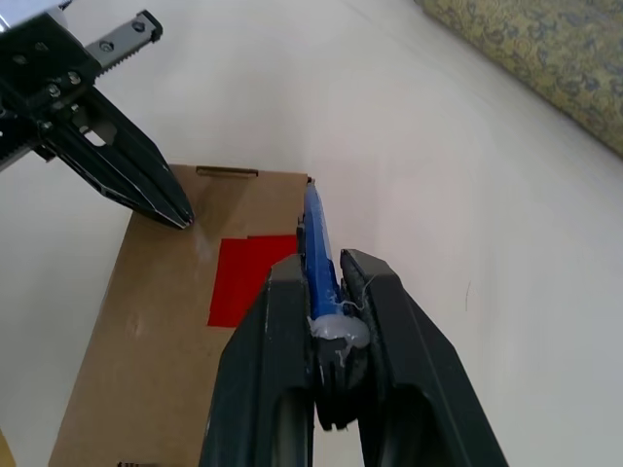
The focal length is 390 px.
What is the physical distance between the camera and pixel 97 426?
0.497ft

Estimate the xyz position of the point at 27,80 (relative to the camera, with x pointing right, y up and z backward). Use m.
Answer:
(-0.108, 0.059, -0.148)

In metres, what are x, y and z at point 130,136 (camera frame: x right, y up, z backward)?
(-0.081, 0.045, -0.177)

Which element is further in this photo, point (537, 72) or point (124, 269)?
point (537, 72)

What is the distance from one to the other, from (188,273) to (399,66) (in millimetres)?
267

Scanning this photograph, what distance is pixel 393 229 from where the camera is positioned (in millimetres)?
264

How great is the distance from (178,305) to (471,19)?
32.7 centimetres

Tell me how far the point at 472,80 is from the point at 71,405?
0.358 metres

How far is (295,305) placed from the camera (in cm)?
6.9

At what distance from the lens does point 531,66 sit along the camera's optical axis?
0.994ft

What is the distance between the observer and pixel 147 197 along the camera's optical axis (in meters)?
0.176

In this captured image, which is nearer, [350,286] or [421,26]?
[350,286]

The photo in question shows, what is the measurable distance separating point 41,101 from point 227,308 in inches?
4.48

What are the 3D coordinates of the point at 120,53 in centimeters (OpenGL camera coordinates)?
(-8.3, 8.0, -17.0)

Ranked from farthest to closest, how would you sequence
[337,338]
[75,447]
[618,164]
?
[618,164], [75,447], [337,338]

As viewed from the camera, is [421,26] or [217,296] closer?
[217,296]

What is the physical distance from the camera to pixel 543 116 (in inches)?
12.18

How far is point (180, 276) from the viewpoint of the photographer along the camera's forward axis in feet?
0.596

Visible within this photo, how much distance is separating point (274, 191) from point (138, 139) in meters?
0.070

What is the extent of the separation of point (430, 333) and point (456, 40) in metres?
0.367

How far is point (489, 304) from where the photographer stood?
0.789 feet

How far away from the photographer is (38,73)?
150 millimetres

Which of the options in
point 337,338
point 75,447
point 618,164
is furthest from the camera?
point 618,164
